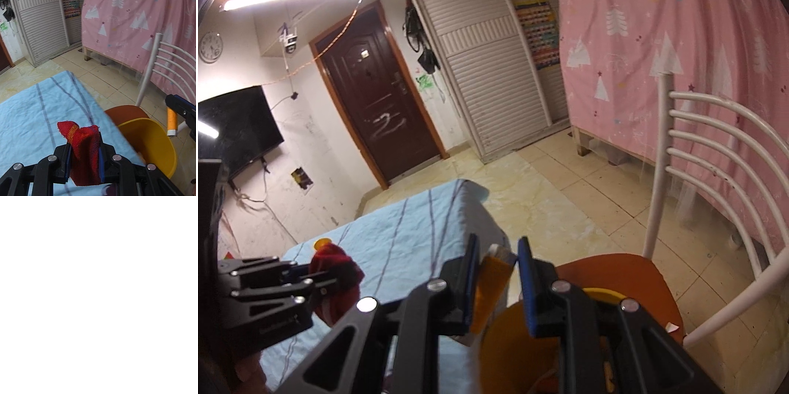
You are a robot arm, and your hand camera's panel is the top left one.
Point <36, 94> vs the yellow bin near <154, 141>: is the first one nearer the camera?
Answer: yes
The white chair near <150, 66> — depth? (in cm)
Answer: It's 48.8 cm away.
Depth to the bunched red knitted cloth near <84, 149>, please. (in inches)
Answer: 3.6 in, roughly.
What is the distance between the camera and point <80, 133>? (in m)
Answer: About 0.097 m.
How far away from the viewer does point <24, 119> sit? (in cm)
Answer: I'd say 21.8 cm.
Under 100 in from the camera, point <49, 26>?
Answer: yes
